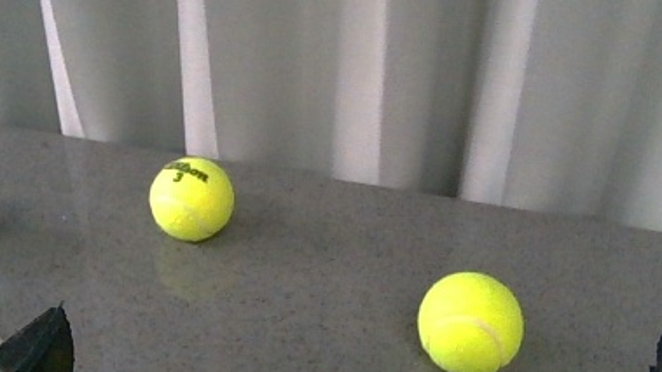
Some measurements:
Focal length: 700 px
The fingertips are 27.9 centimetres off the table.
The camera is 35.0 centimetres above the table.
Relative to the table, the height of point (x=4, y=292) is 0.0 centimetres.
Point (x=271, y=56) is 10.7 centimetres above the table.
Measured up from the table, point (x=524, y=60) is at 14.4 centimetres.
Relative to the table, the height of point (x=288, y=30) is 13.2 centimetres.
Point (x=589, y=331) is 0.0 centimetres above the table.
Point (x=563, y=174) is 2.7 centimetres above the table.
